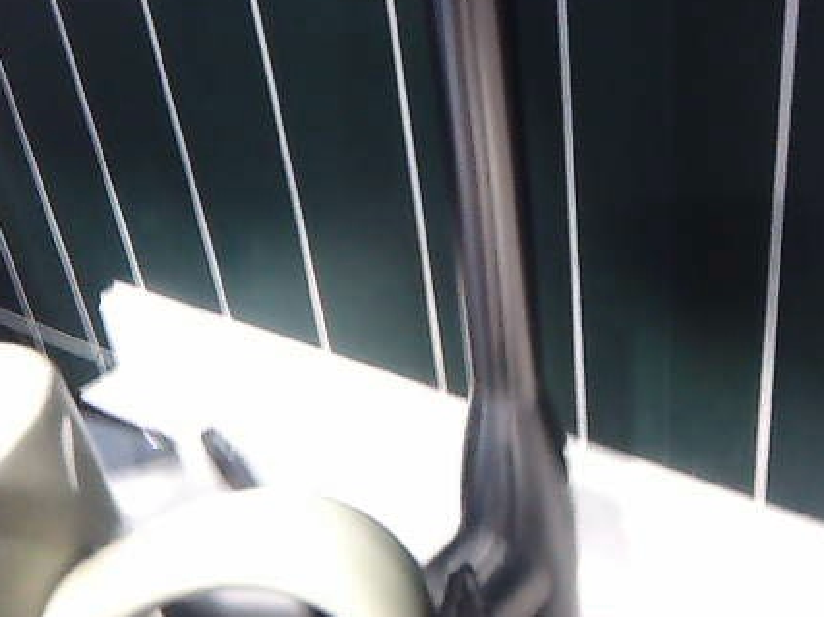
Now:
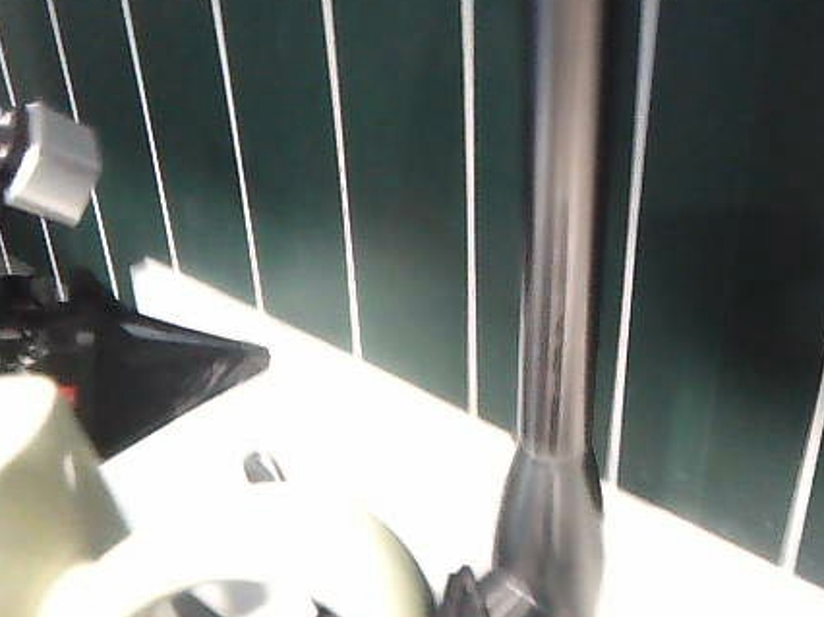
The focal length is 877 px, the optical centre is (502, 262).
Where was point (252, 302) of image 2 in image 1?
[219, 311]
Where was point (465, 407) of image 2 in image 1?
[434, 384]
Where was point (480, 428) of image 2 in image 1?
[449, 402]
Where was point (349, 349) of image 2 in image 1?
[316, 343]
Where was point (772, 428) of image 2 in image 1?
[728, 361]
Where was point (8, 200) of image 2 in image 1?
moved
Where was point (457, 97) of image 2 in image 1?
[388, 67]
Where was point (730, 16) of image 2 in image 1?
out of view
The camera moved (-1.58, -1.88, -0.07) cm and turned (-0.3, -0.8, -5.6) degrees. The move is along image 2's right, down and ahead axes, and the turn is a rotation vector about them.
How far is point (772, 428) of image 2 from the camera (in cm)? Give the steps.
Match in image 1: (728, 361)
Lens distortion: small
Corrected for the turn = (728, 361) rotated by (0.3, 0.8, 5.6) degrees = (730, 379)
Parallax in y = 379 − 428 = -49 px
Pixels from centre = 379 − 262 = 117 px
Depth = (focal length × move down − pixels from centre × move ahead) ÷ parallax = (877 × (-1.88) − 117 × (-0.07)) ÷ (-49) = (-1648.76 − (-8.19)) ÷ (-49) = -1640.57 ÷ (-49) = 33.5 cm
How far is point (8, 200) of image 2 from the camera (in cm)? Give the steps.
Match in image 1: it moved, so can't triangulate
Depth ≈ 29.4 cm
